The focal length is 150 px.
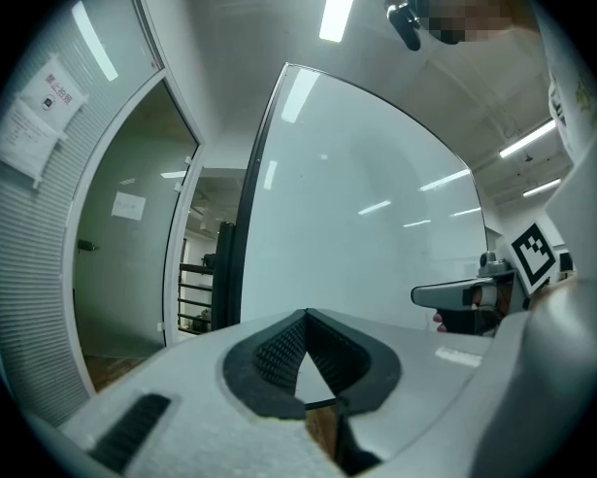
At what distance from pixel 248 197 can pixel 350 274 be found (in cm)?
20.8

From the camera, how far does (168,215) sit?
1130mm

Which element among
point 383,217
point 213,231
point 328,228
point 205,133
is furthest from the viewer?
point 213,231

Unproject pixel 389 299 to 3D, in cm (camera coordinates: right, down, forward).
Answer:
(17.9, 11.9, 24.8)

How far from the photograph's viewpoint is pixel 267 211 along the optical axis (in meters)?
0.22

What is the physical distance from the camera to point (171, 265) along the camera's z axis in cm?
112.9

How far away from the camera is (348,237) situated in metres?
0.24

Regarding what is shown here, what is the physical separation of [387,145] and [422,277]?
0.34 meters

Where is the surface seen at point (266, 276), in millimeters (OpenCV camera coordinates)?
(-47, 54, 206)

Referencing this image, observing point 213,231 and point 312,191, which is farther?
point 213,231

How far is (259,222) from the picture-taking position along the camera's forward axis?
21.6 cm

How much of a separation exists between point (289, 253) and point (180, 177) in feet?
5.51

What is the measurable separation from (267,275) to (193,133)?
1.85 metres

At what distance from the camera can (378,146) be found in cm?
30.5

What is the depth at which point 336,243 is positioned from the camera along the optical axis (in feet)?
0.78

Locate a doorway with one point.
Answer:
(196, 276)

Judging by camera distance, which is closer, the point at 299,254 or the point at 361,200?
the point at 299,254

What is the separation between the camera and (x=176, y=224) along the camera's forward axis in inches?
46.87
